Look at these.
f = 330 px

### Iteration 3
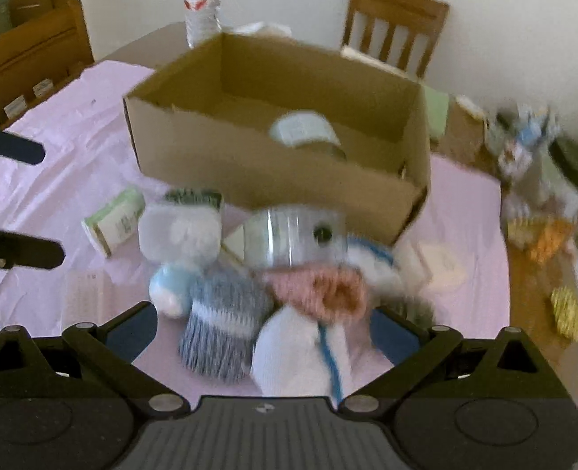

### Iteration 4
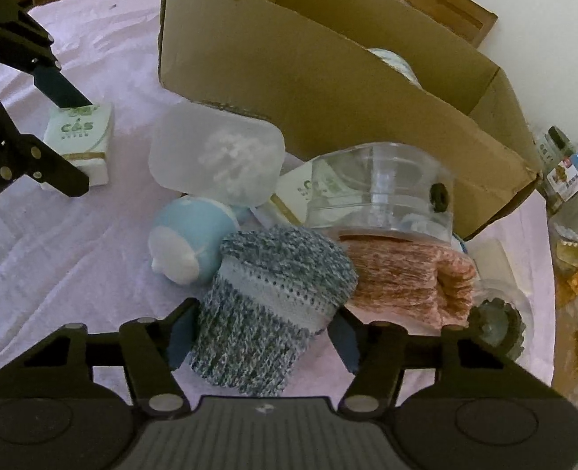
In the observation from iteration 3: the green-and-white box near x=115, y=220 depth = 0.27 meters
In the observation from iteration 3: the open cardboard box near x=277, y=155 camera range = 0.26 meters
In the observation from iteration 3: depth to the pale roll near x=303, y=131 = 0.30 meters
